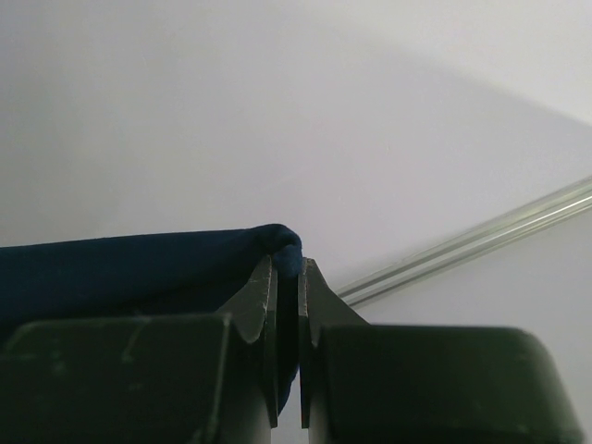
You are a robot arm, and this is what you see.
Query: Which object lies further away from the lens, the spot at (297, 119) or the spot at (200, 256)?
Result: The spot at (297, 119).
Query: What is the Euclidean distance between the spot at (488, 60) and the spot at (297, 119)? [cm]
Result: 24.2 cm.
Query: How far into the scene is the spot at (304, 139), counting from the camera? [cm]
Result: 42.7 cm.
